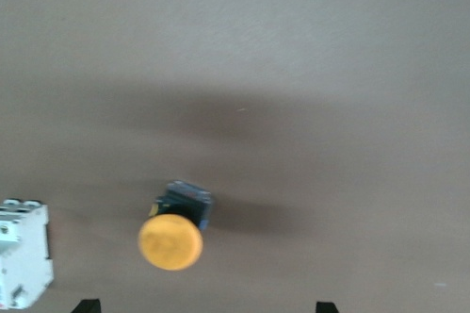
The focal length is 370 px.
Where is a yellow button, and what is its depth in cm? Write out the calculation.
Location: (170, 238)
Opposite edges: (138, 242), (202, 242)
Size in the image = 202 − 138 = 64 px
Actual size ≈ 4.1 cm
Depth = focal length × actual size ÷ size in the image = 370 × 4.1 ÷ 64 = 23.7 cm
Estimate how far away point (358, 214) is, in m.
0.31
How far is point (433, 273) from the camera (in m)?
0.32
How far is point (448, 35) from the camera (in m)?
0.27
